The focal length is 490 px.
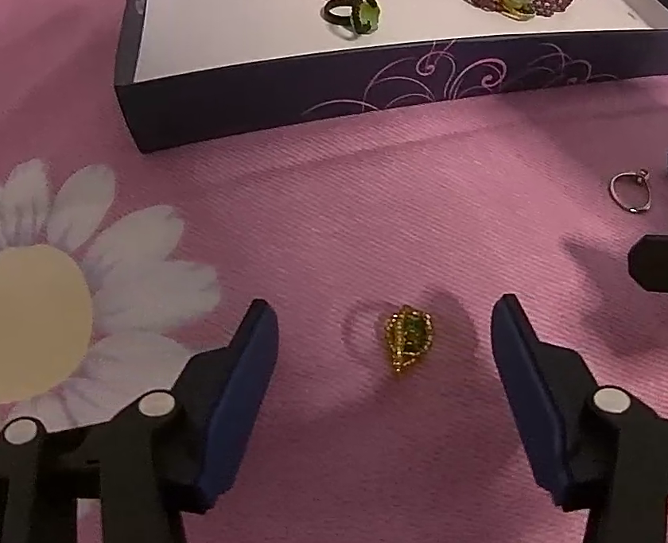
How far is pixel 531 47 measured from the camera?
16.8 cm

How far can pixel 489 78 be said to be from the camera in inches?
7.09

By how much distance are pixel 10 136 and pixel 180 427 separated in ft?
0.571

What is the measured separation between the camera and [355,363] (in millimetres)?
132

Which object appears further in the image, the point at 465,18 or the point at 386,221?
the point at 465,18

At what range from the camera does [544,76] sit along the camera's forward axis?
0.608 feet

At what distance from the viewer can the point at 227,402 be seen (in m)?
0.088

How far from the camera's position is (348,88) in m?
0.169

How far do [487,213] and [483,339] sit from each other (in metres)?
0.046

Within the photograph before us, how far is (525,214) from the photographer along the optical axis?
0.158 m

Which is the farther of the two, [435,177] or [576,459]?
[435,177]

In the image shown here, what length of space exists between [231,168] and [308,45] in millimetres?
78

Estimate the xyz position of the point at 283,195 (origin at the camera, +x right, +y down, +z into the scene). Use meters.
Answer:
(-0.017, -0.025, 0.163)

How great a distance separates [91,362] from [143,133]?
0.275 ft

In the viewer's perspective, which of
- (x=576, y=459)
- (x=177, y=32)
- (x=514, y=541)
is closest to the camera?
(x=576, y=459)

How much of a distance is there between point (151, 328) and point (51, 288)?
4.1cm

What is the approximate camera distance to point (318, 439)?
0.121 m

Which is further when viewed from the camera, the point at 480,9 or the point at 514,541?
the point at 480,9

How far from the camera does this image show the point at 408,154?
0.172m

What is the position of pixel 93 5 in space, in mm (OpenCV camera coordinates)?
(-146, -147, 230)

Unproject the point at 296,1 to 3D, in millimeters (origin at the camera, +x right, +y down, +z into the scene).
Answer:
(-22, -138, 224)

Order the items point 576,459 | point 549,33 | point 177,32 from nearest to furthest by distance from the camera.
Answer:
1. point 576,459
2. point 549,33
3. point 177,32

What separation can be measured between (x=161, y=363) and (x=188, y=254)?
3.7cm
